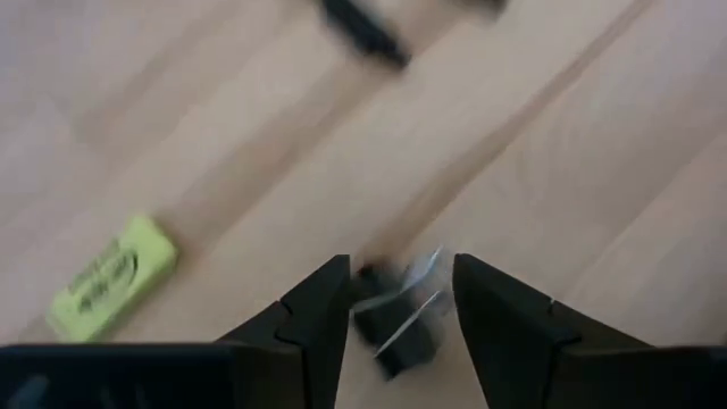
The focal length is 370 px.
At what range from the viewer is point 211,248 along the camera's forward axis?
0.129m

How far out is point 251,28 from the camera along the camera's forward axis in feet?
0.482

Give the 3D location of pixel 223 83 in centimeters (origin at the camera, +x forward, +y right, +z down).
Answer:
(14.3, -5.5, -4.8)

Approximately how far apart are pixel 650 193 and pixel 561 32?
0.067 m

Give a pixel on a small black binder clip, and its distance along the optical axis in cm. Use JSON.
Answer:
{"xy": [391, 324], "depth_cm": 10.9}

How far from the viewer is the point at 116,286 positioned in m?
0.122

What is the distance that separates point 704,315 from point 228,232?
0.515 feet

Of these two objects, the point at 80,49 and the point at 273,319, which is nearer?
the point at 273,319

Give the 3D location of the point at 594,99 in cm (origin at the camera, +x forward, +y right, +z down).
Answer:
(13.1, 8.2, -3.8)

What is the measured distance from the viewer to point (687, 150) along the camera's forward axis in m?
0.125

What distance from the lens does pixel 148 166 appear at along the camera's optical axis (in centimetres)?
13.8

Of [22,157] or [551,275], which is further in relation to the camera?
[22,157]

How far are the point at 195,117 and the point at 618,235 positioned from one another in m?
0.156

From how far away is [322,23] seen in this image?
0.145 meters

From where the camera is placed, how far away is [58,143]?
0.142 meters

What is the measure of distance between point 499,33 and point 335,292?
0.118 m

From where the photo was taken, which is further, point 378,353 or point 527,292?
point 378,353

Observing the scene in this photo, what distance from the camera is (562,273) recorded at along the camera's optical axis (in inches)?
4.71
